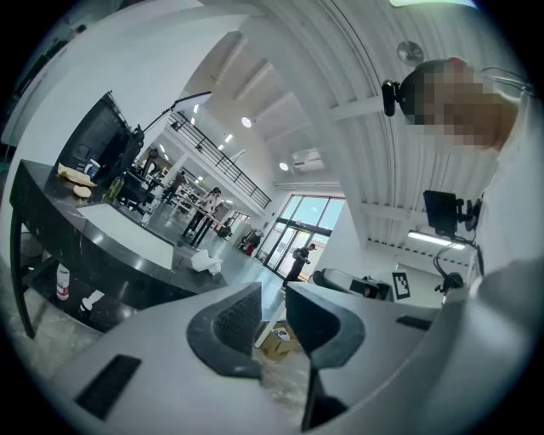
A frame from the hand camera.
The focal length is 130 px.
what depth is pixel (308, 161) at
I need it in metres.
5.434 metres
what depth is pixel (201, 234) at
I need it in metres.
2.905 metres
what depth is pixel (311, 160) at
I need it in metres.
5.305 metres
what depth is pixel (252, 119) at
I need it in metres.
5.007 metres
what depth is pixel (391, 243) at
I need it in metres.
3.078 metres
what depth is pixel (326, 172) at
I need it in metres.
5.467 metres
